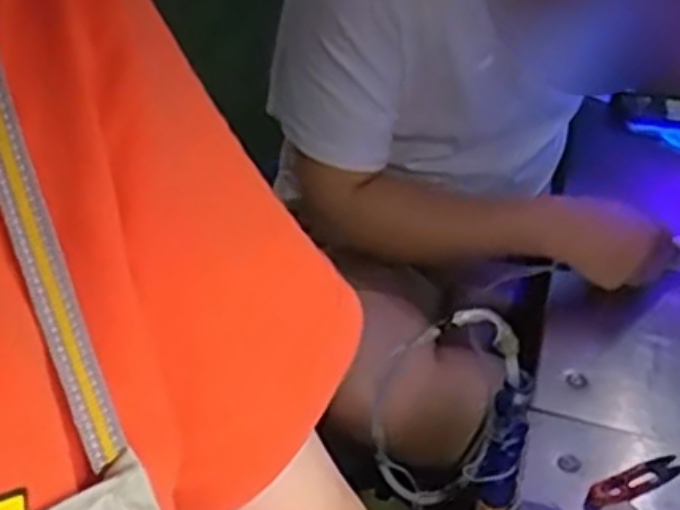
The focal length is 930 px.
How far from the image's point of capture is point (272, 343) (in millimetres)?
281

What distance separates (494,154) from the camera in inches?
41.33

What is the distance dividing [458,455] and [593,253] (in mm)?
254

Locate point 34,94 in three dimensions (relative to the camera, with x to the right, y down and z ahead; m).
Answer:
(-0.066, -0.035, 0.199)

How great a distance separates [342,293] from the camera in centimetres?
32.4

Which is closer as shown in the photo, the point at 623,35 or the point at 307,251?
the point at 307,251

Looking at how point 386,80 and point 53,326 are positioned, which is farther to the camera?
point 386,80

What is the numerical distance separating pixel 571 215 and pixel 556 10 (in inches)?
17.87

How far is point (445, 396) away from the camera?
3.078 feet

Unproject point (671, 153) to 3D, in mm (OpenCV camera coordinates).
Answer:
(456, -140, 1286)

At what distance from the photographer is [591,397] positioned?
0.87m

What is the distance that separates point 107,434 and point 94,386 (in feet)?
0.04

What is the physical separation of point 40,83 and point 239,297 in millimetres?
93

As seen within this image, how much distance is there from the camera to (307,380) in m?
0.30

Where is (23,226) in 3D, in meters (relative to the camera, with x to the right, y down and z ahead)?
(-0.068, -0.006, 0.196)

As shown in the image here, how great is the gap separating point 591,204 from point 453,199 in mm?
166

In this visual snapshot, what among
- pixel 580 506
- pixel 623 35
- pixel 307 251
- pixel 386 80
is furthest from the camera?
pixel 623 35

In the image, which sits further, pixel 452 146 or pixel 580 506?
pixel 452 146

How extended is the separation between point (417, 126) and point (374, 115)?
0.09m

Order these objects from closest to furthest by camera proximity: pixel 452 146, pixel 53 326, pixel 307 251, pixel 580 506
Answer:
pixel 53 326 < pixel 307 251 < pixel 580 506 < pixel 452 146

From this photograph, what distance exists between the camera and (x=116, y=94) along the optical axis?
217mm

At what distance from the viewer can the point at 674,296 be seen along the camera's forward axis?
101.3cm

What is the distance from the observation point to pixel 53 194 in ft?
0.66
